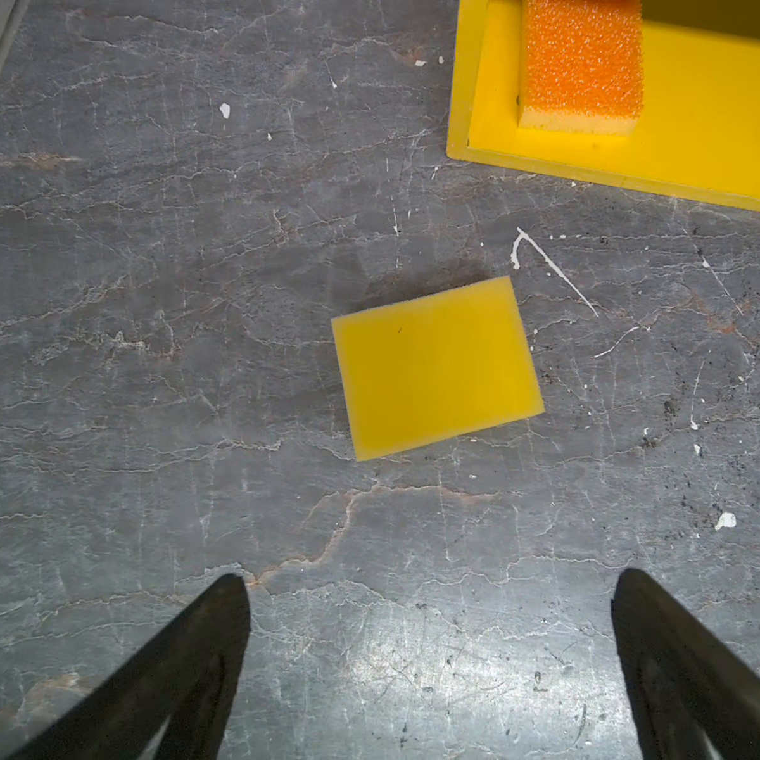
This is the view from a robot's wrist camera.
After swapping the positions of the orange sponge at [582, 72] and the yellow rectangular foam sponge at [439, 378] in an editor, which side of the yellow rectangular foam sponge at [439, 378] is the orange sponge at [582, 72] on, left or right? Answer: Left.
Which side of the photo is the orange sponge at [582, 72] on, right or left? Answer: Right.
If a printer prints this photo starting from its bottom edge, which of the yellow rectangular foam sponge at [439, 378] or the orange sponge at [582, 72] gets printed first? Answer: The yellow rectangular foam sponge.
